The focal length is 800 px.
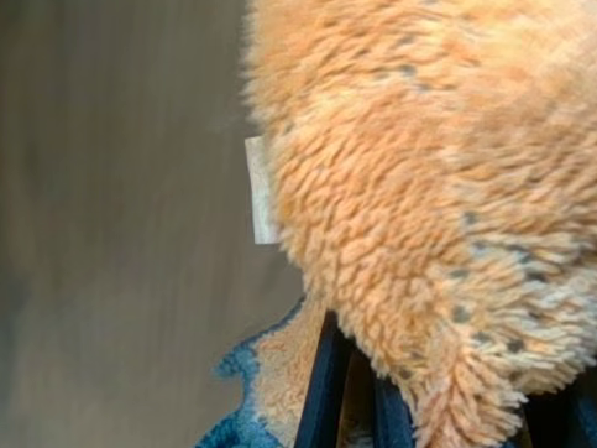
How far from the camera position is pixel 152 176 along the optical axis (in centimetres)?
25.2

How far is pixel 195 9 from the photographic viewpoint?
22.3 centimetres

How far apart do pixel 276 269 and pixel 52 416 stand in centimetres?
15.9

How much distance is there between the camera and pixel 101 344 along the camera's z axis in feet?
0.96

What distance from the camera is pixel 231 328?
0.24 meters

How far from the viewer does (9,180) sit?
0.31m

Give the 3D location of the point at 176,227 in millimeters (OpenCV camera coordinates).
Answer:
(-37, 2, 249)

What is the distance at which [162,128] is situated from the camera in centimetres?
24.3

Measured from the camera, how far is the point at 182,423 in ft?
0.86

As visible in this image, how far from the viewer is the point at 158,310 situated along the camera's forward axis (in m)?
0.26

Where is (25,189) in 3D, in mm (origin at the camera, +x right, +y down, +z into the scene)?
(-100, -12, 308)

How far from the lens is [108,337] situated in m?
0.29

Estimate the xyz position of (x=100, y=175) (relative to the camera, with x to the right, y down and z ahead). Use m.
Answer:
(-0.064, -0.015, 0.271)
